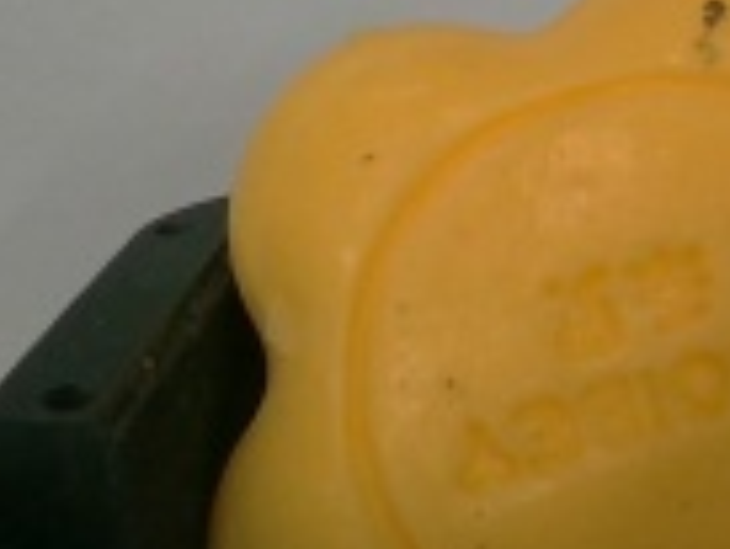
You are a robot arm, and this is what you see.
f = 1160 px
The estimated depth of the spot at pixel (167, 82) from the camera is 15.6cm.
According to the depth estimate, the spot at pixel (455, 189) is 6.7cm from the camera.
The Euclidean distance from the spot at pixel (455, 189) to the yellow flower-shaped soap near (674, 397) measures 1.7cm.
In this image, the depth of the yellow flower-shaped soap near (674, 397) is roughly 6.3cm.
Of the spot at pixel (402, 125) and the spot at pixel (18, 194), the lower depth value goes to the spot at pixel (402, 125).
